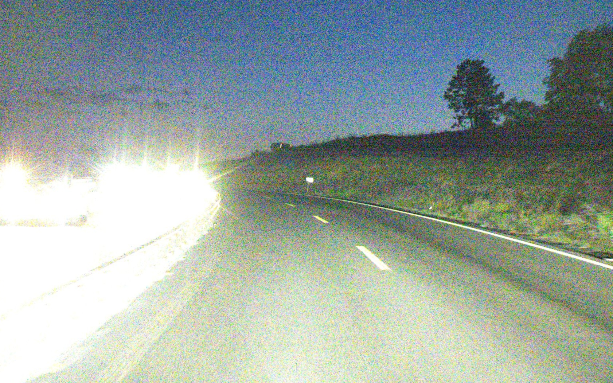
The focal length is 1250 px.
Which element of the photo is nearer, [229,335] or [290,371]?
[290,371]

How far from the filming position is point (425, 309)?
14245mm

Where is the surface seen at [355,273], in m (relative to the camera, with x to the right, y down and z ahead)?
(0.76, 1.26, 19.36)

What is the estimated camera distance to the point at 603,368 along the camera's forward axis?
10196 mm

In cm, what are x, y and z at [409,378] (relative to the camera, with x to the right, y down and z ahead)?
(78, 140, 942)

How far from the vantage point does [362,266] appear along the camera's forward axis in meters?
20.8

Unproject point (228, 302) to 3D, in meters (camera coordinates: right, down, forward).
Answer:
(-0.93, 1.31, 14.88)

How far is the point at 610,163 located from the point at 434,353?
162 feet

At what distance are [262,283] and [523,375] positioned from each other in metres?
7.94

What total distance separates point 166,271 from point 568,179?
43.0m

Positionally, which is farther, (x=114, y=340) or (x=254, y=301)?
(x=254, y=301)

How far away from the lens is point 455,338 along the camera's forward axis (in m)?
11.7

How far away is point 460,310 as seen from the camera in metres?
14.2

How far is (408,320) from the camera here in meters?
13.3

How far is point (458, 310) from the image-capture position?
1429cm

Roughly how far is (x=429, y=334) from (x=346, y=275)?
698cm

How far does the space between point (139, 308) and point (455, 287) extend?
16.3 feet

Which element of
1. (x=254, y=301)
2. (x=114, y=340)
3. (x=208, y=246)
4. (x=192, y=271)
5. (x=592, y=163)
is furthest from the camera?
(x=592, y=163)

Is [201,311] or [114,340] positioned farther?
[201,311]

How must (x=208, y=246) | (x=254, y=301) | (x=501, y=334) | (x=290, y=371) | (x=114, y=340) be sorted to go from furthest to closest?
(x=208, y=246) → (x=254, y=301) → (x=501, y=334) → (x=114, y=340) → (x=290, y=371)

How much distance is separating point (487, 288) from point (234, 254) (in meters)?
7.43

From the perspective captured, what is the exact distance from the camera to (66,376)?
30.6 ft

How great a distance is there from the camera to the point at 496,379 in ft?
31.1
